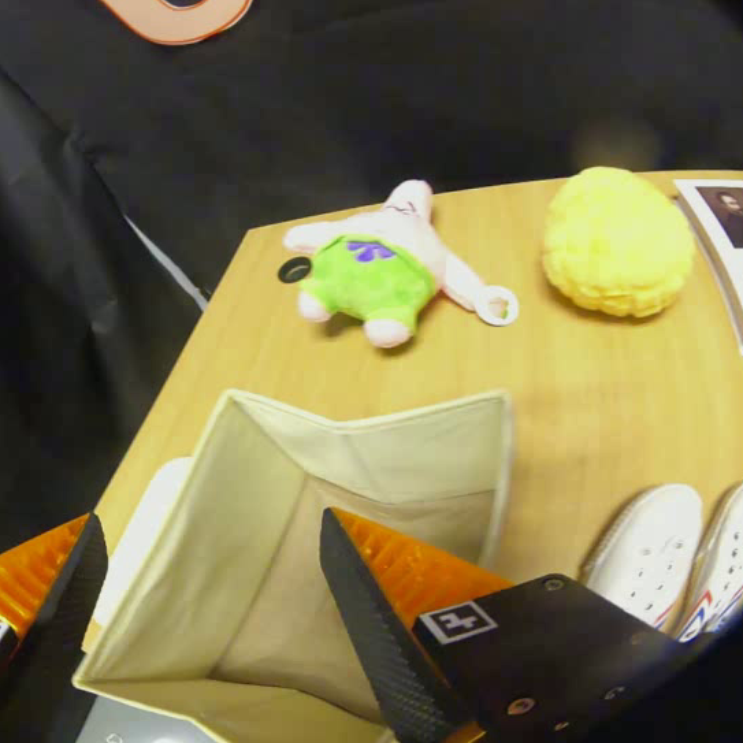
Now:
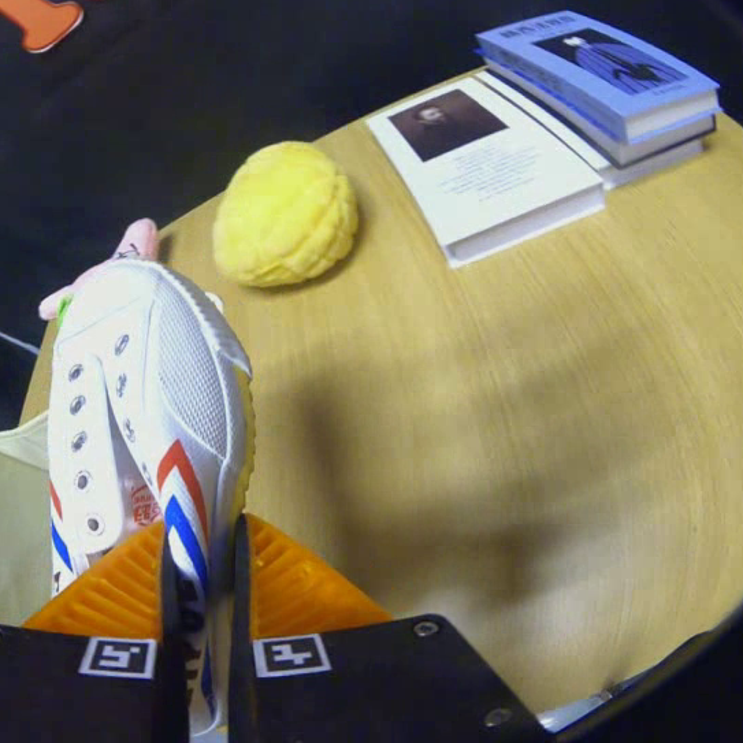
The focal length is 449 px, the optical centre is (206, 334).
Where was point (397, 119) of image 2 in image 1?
[703, 193]
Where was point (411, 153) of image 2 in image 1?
[721, 234]
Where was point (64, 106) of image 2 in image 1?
[363, 31]
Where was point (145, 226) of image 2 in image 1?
[423, 189]
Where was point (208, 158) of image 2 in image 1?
[489, 142]
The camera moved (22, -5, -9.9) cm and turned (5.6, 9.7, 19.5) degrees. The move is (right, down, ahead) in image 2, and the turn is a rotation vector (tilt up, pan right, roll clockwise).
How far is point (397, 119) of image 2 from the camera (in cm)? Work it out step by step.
In image 1: (703, 193)
Lens distortion: too large to triangulate
Estimated depth ≈ 44.0 cm
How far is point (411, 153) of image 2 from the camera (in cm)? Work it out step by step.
In image 1: (721, 234)
Lens distortion: too large to triangulate
Estimated depth ≈ 40.5 cm
